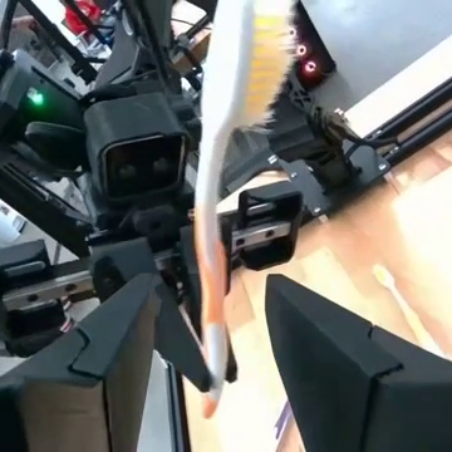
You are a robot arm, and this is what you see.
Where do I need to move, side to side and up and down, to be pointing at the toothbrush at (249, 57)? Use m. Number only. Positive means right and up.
(0.006, 0.059)
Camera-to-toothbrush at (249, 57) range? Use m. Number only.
0.091
